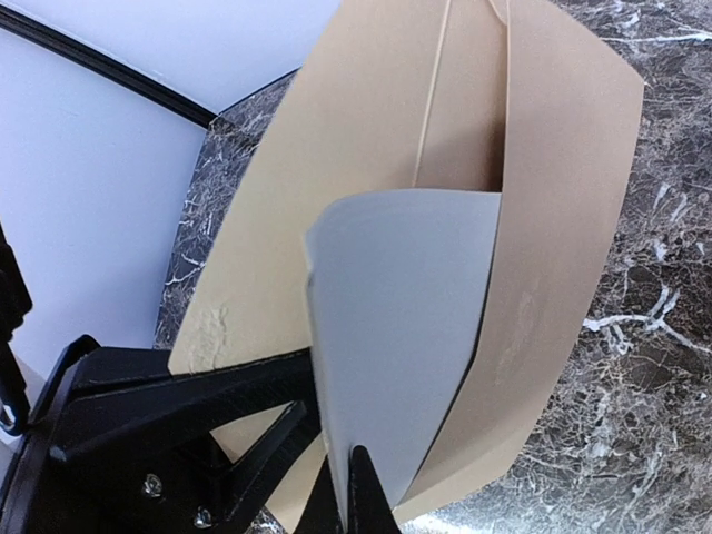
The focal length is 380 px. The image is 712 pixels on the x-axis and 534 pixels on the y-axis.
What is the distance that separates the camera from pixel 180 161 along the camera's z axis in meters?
0.731

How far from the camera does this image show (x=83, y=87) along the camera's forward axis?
1.830 ft

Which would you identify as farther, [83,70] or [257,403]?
[83,70]

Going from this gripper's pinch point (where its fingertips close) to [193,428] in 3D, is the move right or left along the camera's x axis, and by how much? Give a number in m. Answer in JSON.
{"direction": "left", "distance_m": 0.038}

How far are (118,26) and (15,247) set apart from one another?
41.8cm

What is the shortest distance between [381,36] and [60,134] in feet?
2.387

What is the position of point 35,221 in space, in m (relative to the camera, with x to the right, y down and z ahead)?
(-0.534, -0.079, 0.503)

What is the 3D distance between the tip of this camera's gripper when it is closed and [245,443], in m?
0.031

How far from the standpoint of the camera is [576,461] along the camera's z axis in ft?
0.644

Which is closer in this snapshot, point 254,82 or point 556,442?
point 556,442

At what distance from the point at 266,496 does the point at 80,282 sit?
2.131 feet

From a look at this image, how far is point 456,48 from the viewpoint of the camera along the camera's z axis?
0.246 ft

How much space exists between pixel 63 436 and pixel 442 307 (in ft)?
0.337

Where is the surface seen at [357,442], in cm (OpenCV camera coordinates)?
(0.3, 4.4, 8.9)

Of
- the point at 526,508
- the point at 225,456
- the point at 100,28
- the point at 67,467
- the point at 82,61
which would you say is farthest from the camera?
the point at 82,61

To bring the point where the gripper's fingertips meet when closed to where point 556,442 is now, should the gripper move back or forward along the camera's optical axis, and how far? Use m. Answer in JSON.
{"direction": "forward", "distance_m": 0.116}

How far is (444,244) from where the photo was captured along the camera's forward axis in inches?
3.55

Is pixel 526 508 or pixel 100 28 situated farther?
pixel 100 28

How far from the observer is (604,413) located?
195mm

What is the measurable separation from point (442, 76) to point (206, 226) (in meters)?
0.576

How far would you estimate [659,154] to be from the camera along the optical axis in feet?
0.673

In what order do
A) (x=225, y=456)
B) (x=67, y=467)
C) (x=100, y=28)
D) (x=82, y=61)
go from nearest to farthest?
1. (x=67, y=467)
2. (x=225, y=456)
3. (x=100, y=28)
4. (x=82, y=61)

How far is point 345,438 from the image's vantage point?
85mm

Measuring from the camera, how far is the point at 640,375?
18.7cm

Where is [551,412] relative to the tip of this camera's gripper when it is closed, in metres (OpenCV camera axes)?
(0.138, 0.045, 0.126)

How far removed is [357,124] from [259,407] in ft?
0.232

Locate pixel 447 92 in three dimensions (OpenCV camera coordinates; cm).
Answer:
(2.3, -4.0, 7.9)
